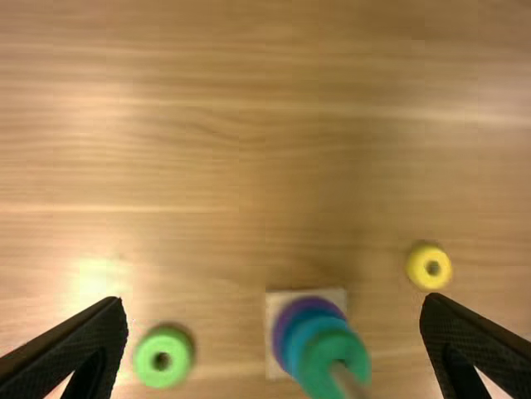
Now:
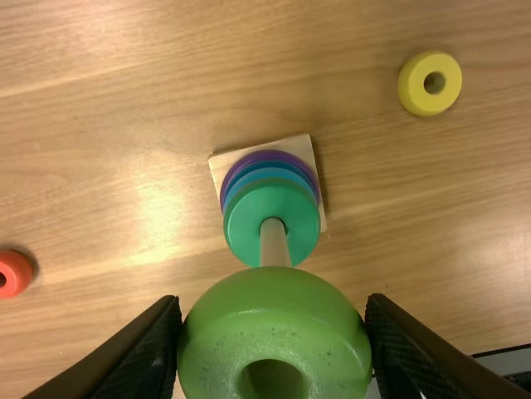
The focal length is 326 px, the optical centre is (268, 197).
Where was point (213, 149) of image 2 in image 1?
[267, 286]
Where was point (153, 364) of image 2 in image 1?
on the gripper
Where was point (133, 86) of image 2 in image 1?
[217, 227]
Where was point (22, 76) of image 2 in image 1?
[133, 201]
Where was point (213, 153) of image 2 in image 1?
[267, 289]
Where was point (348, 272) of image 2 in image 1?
out of view
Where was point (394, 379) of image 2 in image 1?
on the gripper
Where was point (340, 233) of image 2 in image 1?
hidden
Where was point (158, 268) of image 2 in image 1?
[189, 387]
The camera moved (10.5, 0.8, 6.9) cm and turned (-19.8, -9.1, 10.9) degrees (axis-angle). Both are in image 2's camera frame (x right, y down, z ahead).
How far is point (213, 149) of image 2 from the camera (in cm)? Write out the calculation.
In image 1: (267, 286)
Lens distortion: small
Corrected for the turn = (267, 286) rotated by (19.8, 9.1, -10.9) degrees = (325, 166)
Shift in x = 325 - 213 = 112 px
Pixels from centre = 325 - 268 = 57 px
Depth = (focal length * move right - pixels from centre * move ahead) / shift = (326 * 10.5 - 57 * 6.9) / 112 = (3423 - 393.3) / 112 = 3029.7 / 112 = 27.1 cm
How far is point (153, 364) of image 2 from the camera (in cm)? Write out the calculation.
In image 1: it moves with the camera, so can't triangulate
Estimated depth: about 7.4 cm
